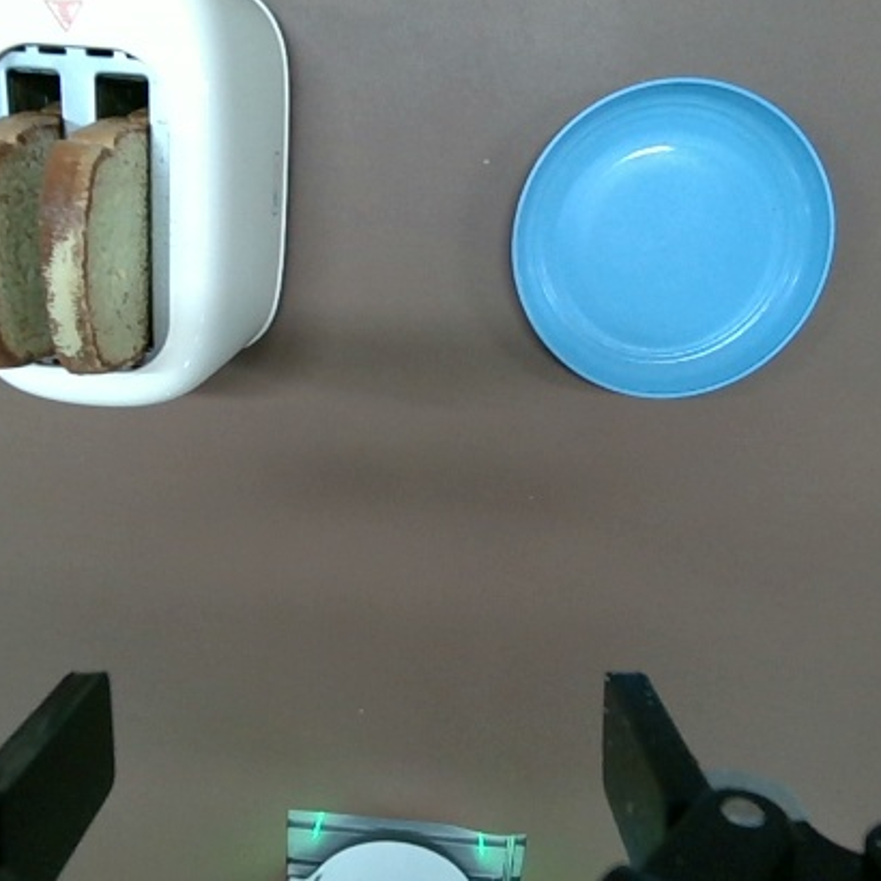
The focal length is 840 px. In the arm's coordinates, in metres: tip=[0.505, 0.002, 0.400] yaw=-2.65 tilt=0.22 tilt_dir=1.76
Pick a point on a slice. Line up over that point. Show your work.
Slice: at (93, 215)
Going straight down, the gripper lands at: (437, 286)
Gap right in the picture ≈ -0.128 m
Gap up in the picture ≈ 0.074 m
Picture right, in the arm's axes = (cos(yaw), sin(yaw)) = (cos(-2.65), sin(-2.65)) = (-0.882, -0.472)
Picture up, in the arm's axes = (-sin(yaw), cos(yaw)) = (0.472, -0.882)
Move = gap right × picture right + gap up × picture up = -0.128 × (-0.882, -0.472) + 0.074 × (0.472, -0.882) = (0.148, -0.005) m
New position = tip + move = (0.505, 0.002) + (0.148, -0.005) = (0.653, -0.003) m
Distance to move = √(0.148² + (-0.005)²) = 0.148 m
Lined up to begin with (within 0.02 m)? 0.148 ≥ 0.02, so no
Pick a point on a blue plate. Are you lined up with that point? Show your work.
Blue plate: at (675, 215)
Going straight down, the gripper lands at: (437, 286)
Gap right in the picture ≈ 0.153 m
Gap up in the picture ≈ 0.045 m
Picture right, in the arm's axes = (cos(yaw), sin(yaw)) = (cos(-2.65), sin(-2.65)) = (-0.882, -0.472)
Picture up, in the arm's axes = (-sin(yaw), cos(yaw)) = (0.472, -0.882)
Move = gap right × picture right + gap up × picture up = 0.153 × (-0.882, -0.472) + 0.045 × (0.472, -0.882) = (-0.114, -0.112) m
New position = tip + move = (0.505, 0.002) + (-0.114, -0.112) = (0.391, -0.110) m
Distance to move = √((-0.114)² + (-0.112)²) = 0.160 m
Lined up (within 0.02 m)? 0.160 ≥ 0.02, so no
